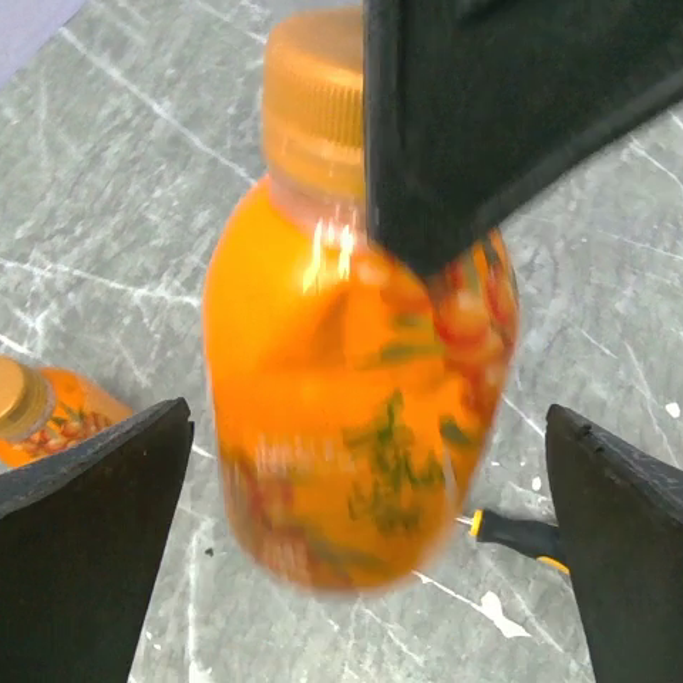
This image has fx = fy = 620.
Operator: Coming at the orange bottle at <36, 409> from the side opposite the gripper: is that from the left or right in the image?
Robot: Left.
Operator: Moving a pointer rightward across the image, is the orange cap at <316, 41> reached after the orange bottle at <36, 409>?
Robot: Yes.
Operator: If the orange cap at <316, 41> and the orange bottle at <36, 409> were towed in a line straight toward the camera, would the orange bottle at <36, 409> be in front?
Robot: No.
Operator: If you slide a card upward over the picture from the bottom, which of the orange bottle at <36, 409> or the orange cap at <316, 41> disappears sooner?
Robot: The orange bottle.
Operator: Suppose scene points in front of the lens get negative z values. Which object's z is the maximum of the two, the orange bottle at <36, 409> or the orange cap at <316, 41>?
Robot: The orange cap.
